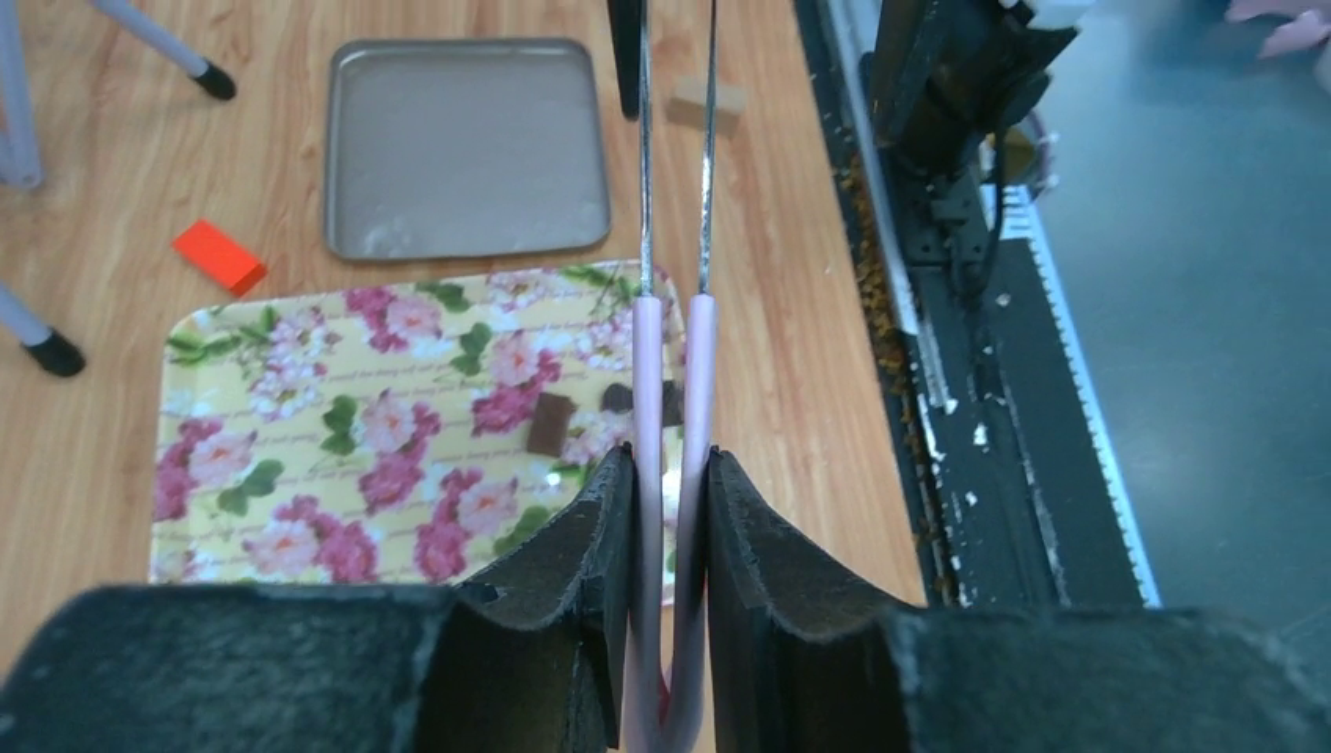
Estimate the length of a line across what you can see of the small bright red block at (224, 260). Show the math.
Physical size ≈ 5.3 cm
Endpoints: (186, 232), (254, 283)
Size in pixels = √((254 - 186)² + (283 - 232)²) = 85 px
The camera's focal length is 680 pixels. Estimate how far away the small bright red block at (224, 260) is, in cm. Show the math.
Distance = focal length × physical size / size in pixels = 680 × 5.3 / 85 = 42.4 cm
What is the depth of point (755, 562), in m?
0.086
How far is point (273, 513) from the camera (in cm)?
36.6
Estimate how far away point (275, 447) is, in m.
0.378
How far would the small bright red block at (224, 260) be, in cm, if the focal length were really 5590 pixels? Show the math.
Distance = focal length × physical size / size in pixels = 5590 × 5.3 / 85 = 348.6 cm
